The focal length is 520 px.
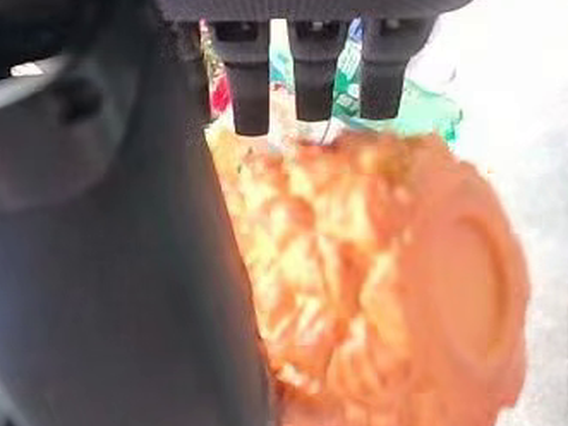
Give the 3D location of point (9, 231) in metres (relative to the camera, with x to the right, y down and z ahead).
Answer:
(-0.028, 0.002, 0.052)

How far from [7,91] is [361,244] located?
0.074m

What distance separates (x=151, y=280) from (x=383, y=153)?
0.240ft

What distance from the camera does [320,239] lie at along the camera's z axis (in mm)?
105

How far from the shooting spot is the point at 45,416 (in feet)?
0.215

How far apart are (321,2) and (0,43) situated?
0.140 feet

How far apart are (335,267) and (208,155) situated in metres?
0.047

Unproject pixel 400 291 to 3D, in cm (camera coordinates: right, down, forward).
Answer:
(2.3, 1.5, 10.4)

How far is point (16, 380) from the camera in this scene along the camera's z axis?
6.1 centimetres

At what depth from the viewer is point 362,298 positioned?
104 mm

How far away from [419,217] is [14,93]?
3.32 inches

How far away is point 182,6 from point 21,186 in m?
0.036

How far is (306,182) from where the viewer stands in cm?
11.4

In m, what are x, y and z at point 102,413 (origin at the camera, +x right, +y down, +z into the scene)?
(-0.023, 0.025, 0.067)

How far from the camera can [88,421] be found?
0.222 ft

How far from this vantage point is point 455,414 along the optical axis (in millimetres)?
111

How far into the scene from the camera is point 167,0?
6.9cm

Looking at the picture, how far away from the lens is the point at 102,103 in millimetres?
51
